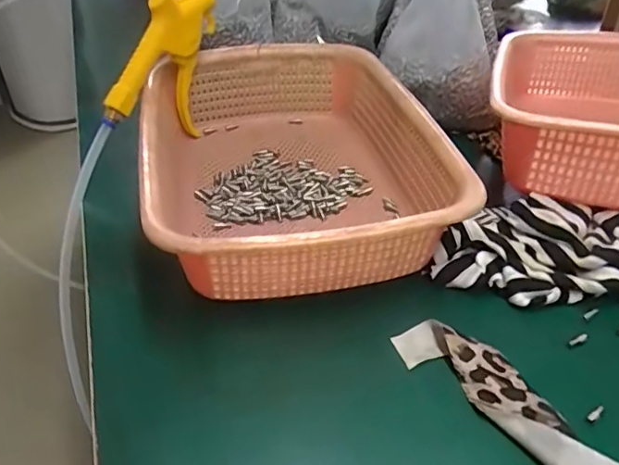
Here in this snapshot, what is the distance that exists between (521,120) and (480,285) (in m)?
0.119

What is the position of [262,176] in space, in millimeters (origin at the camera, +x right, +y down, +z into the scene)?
(-42, -49, 461)

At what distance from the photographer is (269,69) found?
51.8cm

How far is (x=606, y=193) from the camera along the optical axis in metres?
0.384

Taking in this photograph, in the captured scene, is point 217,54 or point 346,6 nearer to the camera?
point 217,54

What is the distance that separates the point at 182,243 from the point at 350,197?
0.632 feet

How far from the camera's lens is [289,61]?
51.5 centimetres

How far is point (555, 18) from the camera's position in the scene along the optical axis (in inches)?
35.16

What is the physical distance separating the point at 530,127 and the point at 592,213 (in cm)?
8.7

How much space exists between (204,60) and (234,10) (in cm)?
9.1

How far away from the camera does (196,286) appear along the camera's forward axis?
33.6 cm

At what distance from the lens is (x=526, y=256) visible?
36.8cm

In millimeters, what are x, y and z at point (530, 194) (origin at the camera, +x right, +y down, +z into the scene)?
(167, -28, 403)

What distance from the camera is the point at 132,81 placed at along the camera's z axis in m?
0.436

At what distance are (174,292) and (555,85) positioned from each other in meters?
0.473

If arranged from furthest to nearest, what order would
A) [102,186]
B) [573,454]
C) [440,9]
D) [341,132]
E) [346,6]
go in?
[346,6] > [341,132] > [440,9] > [102,186] > [573,454]

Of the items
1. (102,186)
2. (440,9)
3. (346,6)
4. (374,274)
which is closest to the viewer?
(374,274)

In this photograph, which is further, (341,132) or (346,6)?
(346,6)

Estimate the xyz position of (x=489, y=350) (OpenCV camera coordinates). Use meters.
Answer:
(0.109, 0.071, 0.320)

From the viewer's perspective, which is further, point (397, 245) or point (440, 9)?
point (440, 9)

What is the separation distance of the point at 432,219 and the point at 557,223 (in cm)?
12.5

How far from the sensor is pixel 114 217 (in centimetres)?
42.8

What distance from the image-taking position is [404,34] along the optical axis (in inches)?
20.34
